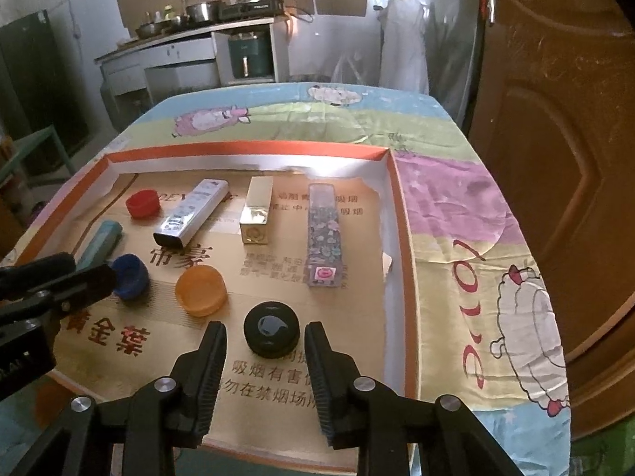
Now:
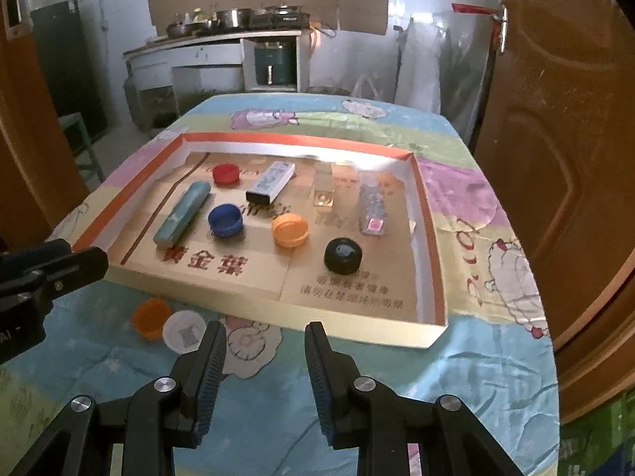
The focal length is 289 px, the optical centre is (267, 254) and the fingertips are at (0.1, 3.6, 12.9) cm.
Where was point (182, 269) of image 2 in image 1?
[82, 343]
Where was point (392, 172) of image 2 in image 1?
[362, 178]
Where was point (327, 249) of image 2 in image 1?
[247, 322]
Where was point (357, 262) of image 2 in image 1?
[292, 340]
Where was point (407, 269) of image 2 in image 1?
[374, 340]
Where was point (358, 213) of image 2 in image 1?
[304, 252]
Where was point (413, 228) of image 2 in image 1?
[388, 268]
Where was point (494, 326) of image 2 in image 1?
[496, 414]
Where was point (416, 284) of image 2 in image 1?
[385, 366]
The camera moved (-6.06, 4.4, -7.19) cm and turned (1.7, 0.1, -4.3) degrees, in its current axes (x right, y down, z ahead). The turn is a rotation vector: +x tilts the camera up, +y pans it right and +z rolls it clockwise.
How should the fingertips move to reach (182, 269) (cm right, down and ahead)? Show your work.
In image 1: (82, 343)
Lens distortion: too large to triangulate
Estimated depth ≈ 23.1 cm
Right of the camera ≈ -7.0 cm
Down from the camera ≈ 1.2 cm
Offset = (right, down, depth) - fingertips = (-7.0, 1.2, 23.1) - (0.1, 3.6, 12.9) = (-7.1, -2.4, 10.2) cm
Between the fingers? no
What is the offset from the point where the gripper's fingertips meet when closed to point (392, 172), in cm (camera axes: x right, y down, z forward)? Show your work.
In image 1: (362, 178)
Lens distortion: too large to triangulate
Estimated depth ≈ 30.4 cm
Right of the camera ≈ 14.5 cm
Down from the camera ≈ -9.6 cm
Offset = (right, down, depth) - fingertips = (14.5, -9.6, 30.4) - (0.1, 3.6, 12.9) = (14.4, -13.2, 17.5) cm
Between the fingers? no
